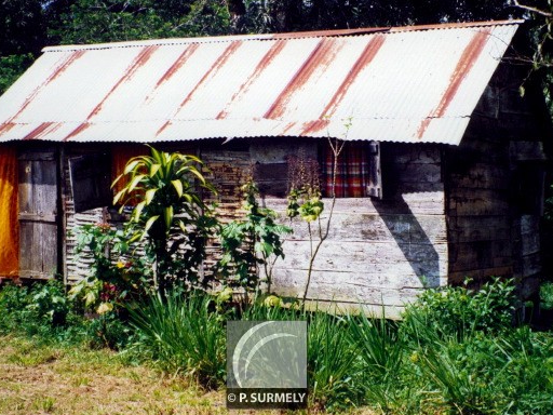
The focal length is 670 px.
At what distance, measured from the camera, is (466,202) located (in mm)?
8388

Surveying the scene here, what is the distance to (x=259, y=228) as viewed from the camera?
698cm

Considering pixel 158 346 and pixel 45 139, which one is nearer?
pixel 158 346

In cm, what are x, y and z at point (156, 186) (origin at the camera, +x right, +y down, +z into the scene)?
(-131, -23, 731)

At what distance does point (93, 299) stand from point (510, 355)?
14.4ft

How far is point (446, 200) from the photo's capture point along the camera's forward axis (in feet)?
25.6

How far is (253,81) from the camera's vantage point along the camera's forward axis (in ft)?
32.0

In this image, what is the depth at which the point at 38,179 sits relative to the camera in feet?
34.7

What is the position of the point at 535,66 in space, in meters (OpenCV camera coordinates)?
(3.13, -1.71, 8.14)

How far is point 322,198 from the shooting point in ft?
27.9

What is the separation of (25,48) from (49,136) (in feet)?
52.1

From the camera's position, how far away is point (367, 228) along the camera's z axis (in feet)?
26.8

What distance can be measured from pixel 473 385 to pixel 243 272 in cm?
258

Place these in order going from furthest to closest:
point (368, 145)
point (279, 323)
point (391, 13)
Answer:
point (391, 13) > point (368, 145) > point (279, 323)

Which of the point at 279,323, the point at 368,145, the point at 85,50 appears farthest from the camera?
the point at 85,50

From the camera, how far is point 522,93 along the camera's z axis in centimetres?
898

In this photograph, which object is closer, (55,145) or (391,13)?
(55,145)

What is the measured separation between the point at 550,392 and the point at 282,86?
5.52 metres

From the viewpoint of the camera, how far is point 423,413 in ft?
18.2

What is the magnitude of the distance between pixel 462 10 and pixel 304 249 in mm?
10028

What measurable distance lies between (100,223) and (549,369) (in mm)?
6735

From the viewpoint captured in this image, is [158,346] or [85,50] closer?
[158,346]

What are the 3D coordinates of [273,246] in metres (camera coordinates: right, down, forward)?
(-0.03, 0.42, 7.23)
